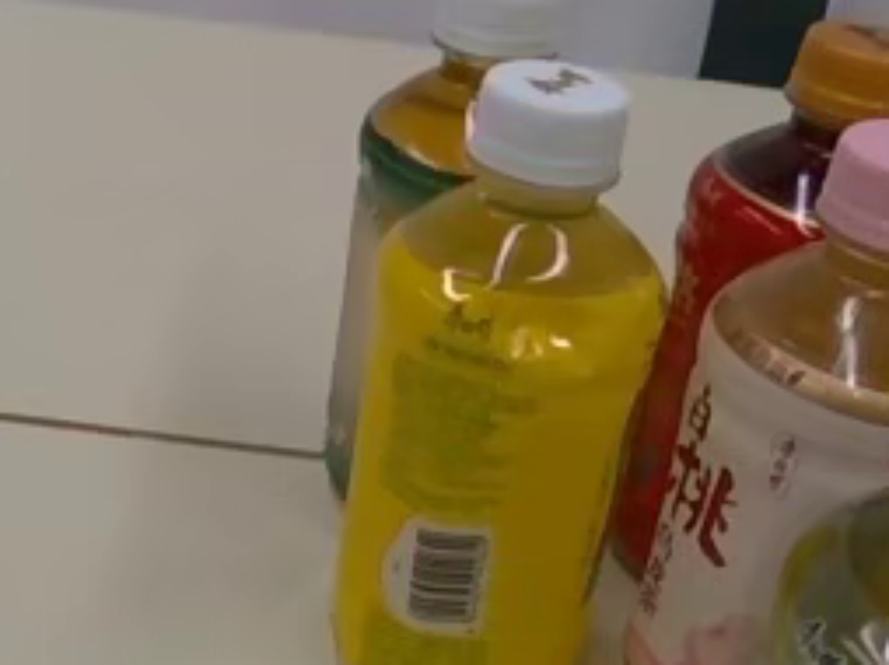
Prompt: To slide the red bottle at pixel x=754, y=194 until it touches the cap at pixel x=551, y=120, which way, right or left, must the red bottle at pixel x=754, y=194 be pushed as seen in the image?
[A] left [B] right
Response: A

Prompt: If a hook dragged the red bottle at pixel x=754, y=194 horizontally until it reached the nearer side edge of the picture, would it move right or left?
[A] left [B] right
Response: B

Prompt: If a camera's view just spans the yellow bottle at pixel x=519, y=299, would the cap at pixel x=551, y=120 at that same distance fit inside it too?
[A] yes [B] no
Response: A

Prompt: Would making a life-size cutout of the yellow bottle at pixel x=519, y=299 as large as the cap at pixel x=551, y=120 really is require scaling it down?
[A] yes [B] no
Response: A

